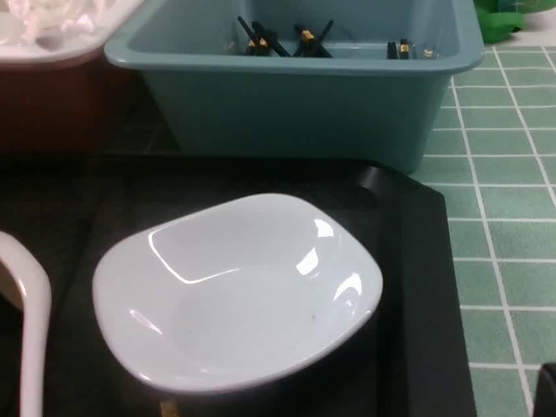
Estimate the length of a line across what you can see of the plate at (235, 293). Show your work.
Actual size: about 12.6 cm
Edge pixels: (105, 341), (366, 250)
Apparent size = sqrt((366 - 105)^2 + (341 - 250)^2) = 276 px
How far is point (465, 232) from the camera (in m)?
0.369
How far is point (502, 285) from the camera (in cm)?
33.1
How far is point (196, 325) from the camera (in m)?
0.302
